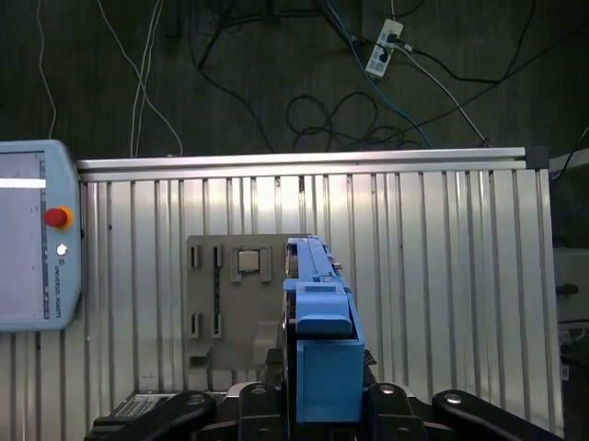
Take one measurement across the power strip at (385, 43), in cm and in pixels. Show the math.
True span ~ 23.5 cm
Edges: (373, 75), (395, 21)
Apparent span = sqrt((395 - 373)**2 + (75 - 21)**2) = 58 px
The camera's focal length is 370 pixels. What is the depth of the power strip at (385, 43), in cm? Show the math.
Distance = focal length * true span / apparent span = 370 * 23.5 / 58 = 149.9 cm
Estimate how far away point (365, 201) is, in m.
0.608
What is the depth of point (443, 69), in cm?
148.0
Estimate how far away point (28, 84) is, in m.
1.471
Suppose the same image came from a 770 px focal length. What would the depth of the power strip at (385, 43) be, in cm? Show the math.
Distance = focal length * true span / apparent span = 770 * 23.5 / 58 = 312.0 cm
